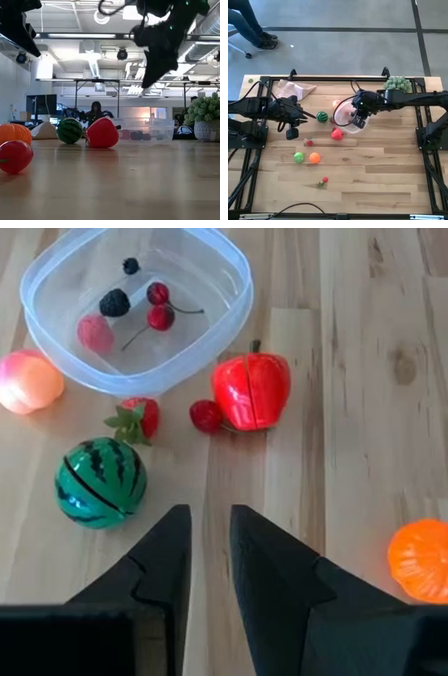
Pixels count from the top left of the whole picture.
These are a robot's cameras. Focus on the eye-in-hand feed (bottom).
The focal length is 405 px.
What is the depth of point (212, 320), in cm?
35.9
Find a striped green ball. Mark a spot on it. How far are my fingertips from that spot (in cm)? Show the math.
Where the fingertips would meet: at (218, 526), depth ≈ 11.0 cm
Striped green ball: at (101, 481), depth ≈ 25.1 cm
Ahead = object depth - fingertip depth = 25.1 - 11.0 = 14.1 cm
Right of the fingertips ≈ -6.0 cm
Down from the fingertips ≈ -0.3 cm
Total distance = √(ahead² + right² + down²) = √(14.1² + (-6.0)² + (-0.3)²) = 15.3 cm
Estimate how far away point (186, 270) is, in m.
0.38
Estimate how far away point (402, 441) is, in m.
0.30
